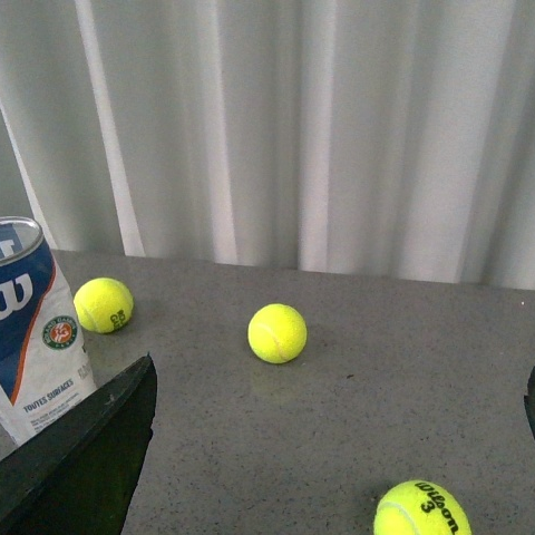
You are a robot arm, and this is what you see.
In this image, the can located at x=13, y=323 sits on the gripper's left.
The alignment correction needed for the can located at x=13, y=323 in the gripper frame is 0.199 m left and 0.108 m down.
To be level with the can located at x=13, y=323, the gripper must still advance 0.162 m.
